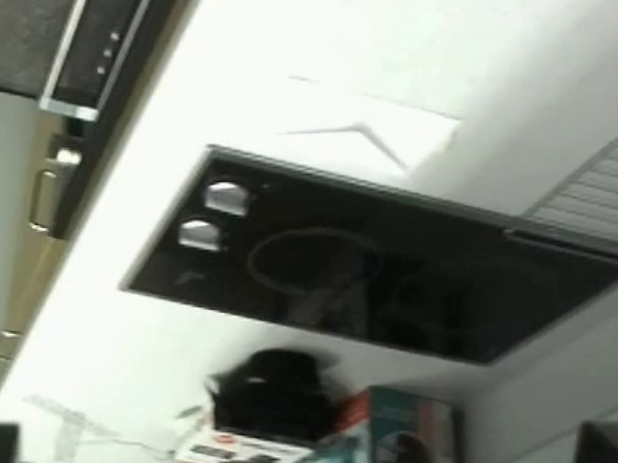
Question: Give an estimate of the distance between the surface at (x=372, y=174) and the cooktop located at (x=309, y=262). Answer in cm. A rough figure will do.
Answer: approx. 18 centimetres

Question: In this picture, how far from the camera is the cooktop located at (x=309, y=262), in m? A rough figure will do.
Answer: approx. 1.20 metres

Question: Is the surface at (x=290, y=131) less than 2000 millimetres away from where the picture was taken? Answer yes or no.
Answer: yes

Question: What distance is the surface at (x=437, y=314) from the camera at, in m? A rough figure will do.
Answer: approx. 1.31 metres

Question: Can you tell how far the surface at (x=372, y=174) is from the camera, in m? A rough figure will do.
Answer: approx. 1.05 metres

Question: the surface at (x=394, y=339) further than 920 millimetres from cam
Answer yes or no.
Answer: yes

